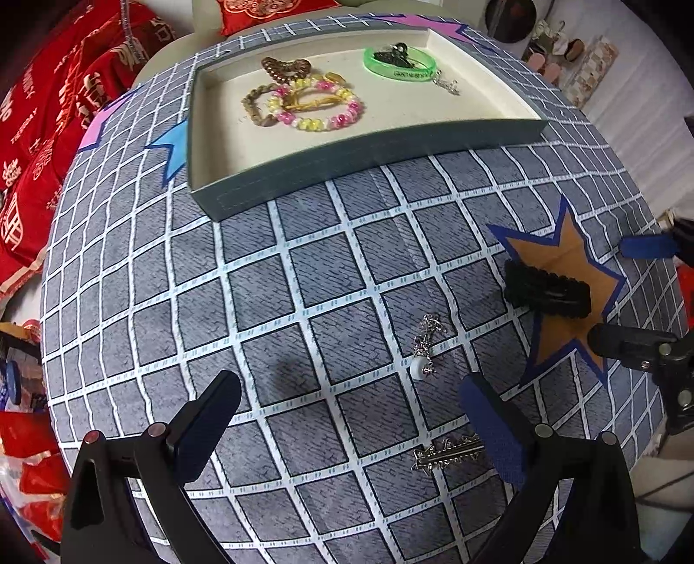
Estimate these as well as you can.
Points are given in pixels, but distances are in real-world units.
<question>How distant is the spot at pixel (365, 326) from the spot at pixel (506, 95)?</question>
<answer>26.9 cm</answer>
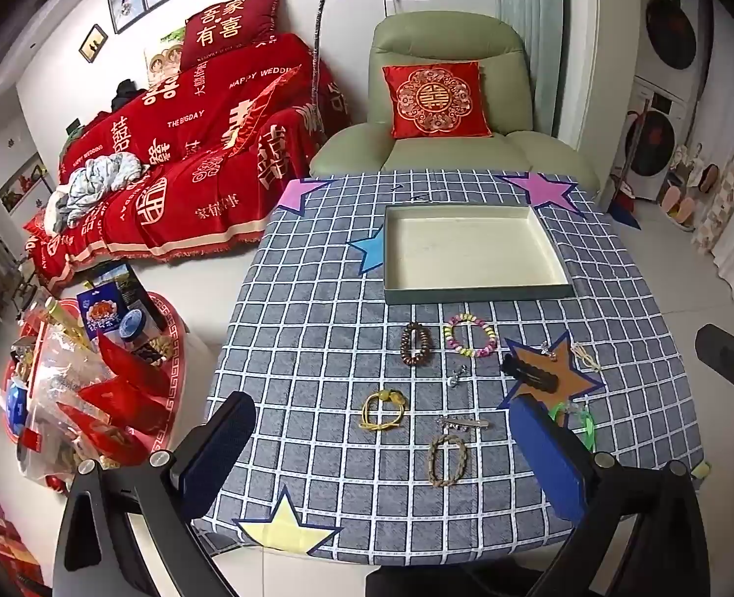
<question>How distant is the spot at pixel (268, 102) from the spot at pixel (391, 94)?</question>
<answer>51.2 cm</answer>
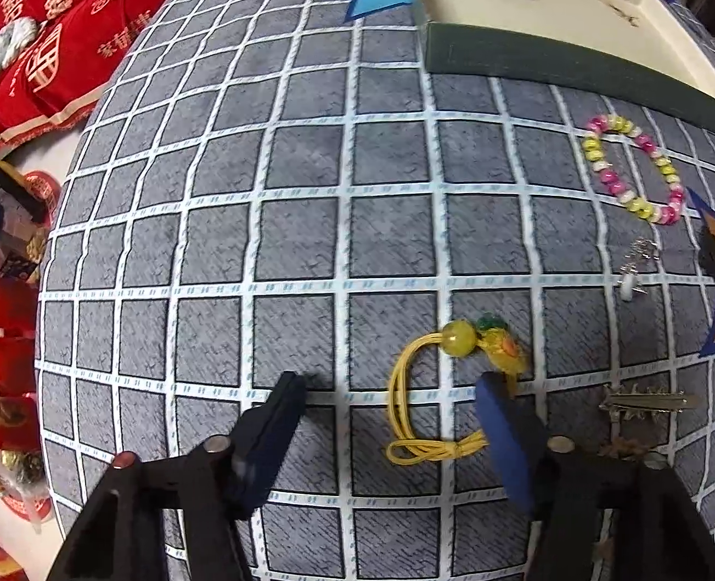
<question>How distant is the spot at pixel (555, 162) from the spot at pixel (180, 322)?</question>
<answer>19.1 cm</answer>
